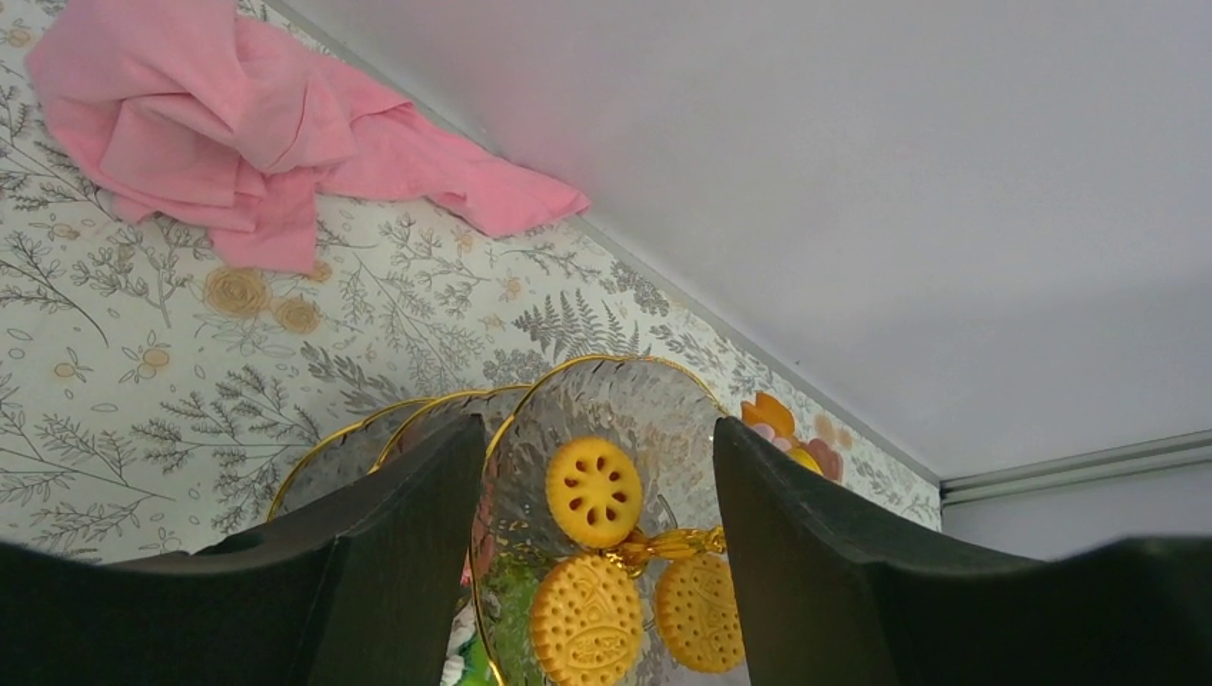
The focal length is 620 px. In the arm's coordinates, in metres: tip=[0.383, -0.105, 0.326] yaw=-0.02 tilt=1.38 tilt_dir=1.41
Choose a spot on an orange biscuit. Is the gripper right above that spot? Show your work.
Orange biscuit: pixel (586, 620)
Spot straight below the gripper: (307, 564)
Error right in the picture ≈ 0.056 m
Error up in the picture ≈ -0.039 m
Picture right, in the arm's axes = (cos(yaw), sin(yaw)) = (cos(-0.02), sin(-0.02)) = (1.000, -0.020)
Picture up, in the arm's axes = (-sin(yaw), cos(yaw)) = (0.020, 1.000)
Move = error right * picture right + error up * picture up = 0.056 * (1.000, -0.020) + (-0.039) * (0.020, 1.000) = (0.055, -0.040) m
New position = tip + move = (0.383, -0.105) + (0.055, -0.040) = (0.438, -0.145) m
Length of the move = sqrt(0.055^2 + (-0.040)^2) = 0.068 m
Lined up (within 0.02 m)? 0.068 >= 0.02, so no
